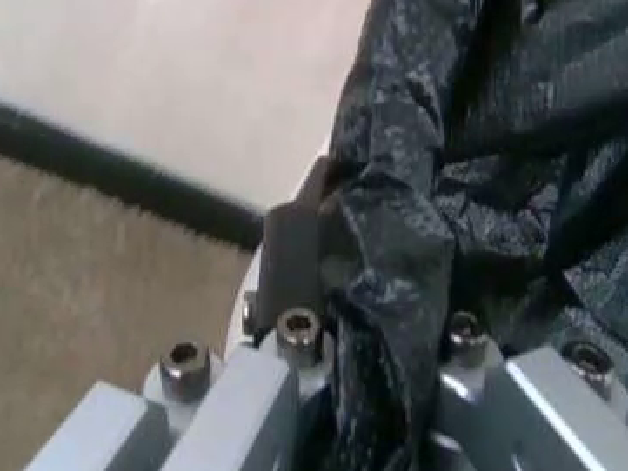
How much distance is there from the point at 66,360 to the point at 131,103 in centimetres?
17.2

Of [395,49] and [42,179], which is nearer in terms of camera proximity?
[395,49]

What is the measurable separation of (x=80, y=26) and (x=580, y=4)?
0.374 meters

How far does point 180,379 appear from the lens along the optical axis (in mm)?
88

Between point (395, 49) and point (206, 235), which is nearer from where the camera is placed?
point (395, 49)

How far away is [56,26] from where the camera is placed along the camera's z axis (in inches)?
16.03

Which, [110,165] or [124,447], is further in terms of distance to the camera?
[110,165]

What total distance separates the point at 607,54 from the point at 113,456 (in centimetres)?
12.0

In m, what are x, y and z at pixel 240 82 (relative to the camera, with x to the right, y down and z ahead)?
(-0.059, -0.094, 0.452)

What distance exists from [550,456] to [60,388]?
0.462m

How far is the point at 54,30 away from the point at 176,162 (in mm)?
145

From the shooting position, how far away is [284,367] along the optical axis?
0.276 ft

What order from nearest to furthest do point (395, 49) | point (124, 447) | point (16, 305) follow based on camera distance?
1. point (124, 447)
2. point (395, 49)
3. point (16, 305)

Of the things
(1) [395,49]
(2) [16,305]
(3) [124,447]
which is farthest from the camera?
(2) [16,305]

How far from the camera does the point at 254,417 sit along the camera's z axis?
76 mm

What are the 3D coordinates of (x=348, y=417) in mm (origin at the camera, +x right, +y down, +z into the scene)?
(6, 22, 92)

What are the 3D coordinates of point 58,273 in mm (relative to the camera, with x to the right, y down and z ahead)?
(-227, 25, 492)

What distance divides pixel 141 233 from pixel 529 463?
51.3 cm

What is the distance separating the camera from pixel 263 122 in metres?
0.486

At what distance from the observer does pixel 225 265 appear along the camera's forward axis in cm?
59.6

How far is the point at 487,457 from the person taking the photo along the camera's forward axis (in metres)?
0.088

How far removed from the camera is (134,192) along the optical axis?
1.772ft

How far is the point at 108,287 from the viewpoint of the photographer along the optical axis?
51.5 centimetres
